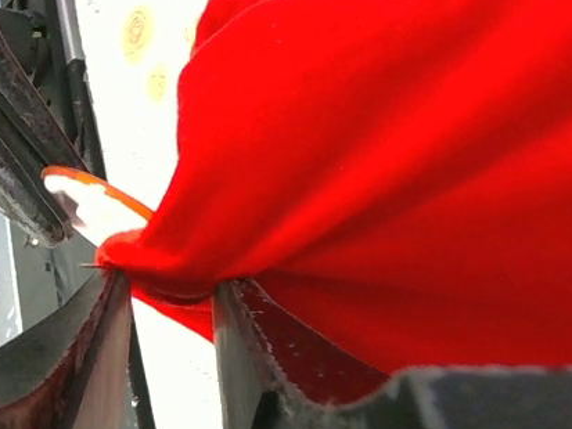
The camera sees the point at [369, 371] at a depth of 78 mm.
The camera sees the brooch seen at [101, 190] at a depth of 121 mm.
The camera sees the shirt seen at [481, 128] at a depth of 151 mm.
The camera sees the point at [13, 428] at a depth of 44 mm.
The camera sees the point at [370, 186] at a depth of 141 mm.
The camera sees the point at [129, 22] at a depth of 342 mm.
